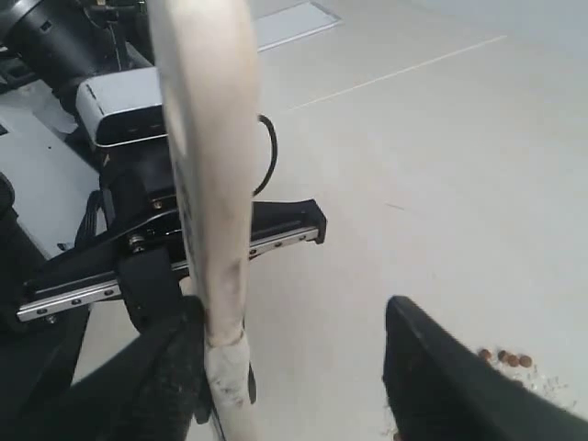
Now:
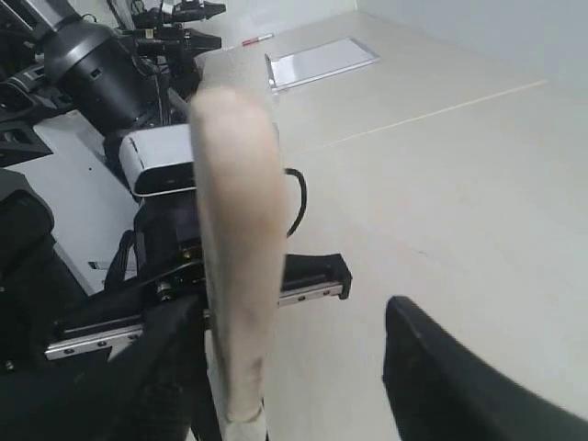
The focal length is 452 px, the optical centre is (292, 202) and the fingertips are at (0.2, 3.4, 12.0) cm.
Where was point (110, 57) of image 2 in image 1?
[61, 8]
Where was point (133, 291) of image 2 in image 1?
[105, 246]
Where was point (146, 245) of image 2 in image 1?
[114, 201]
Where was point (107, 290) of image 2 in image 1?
[78, 247]
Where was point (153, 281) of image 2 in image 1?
[125, 234]
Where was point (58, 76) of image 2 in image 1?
[5, 32]
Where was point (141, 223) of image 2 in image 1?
[106, 179]
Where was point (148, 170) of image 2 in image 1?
[108, 116]
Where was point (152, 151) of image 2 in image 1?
[111, 96]
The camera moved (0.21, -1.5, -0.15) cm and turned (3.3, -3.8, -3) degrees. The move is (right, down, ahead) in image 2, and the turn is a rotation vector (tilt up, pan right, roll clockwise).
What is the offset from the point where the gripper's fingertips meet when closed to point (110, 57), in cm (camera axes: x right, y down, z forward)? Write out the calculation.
Same point in image 1: (61, 8)
Lens distortion: small
Corrected for the turn = (61, 8) rotated by (-3.3, 3.8, 3) degrees = (111, 33)
Disparity in y = 33 - 57 = -24 px
Pixels from centre = 33 - 202 = -169 px
Depth = (focal length * move down - pixels from centre * move ahead) / disparity = (452 * (-1.5) - (-169) * (-0.15)) / (-24) = (-678 - 25.35) / (-24) = -703.35 / (-24) = 29.3 cm
Right of the camera = (x - centre x) * depth / focal length = (110 - 292) * 29.3 / 452 = -11.8 cm
Down from the camera = (y - centre y) * depth / focal length = (57 - 202) * 29.3 / 452 = -9.4 cm
Offset = (right, down, depth) - fingertips = (-11.8, -9.4, 29.3) - (0.2, 3.4, 12.0) = (-12.0, -12.8, 17.3) cm
Between the fingers? no
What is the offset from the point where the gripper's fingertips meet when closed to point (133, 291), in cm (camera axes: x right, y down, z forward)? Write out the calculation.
Same point in image 1: (105, 246)
Lens distortion: small
Corrected for the turn = (105, 246) rotated by (-3.3, 3.8, 3) degrees = (135, 262)
Disparity in y = 262 - 291 = -29 px
Pixels from centre = 262 - 202 = 60 px
Depth = (focal length * move down - pixels from centre * move ahead) / disparity = (452 * (-1.5) - 60 * (-0.15)) / (-29) = (-678 - (-9)) / (-29) = -669 / (-29) = 23.1 cm
Right of the camera = (x - centre x) * depth / focal length = (133 - 292) * 23.1 / 452 = -8.1 cm
Down from the camera = (y - centre y) * depth / focal length = (291 - 202) * 23.1 / 452 = 4.5 cm
Offset = (right, down, depth) - fingertips = (-8.1, 4.5, 23.1) - (0.2, 3.4, 12.0) = (-8.3, 1.1, 11.1) cm
Between the fingers? no
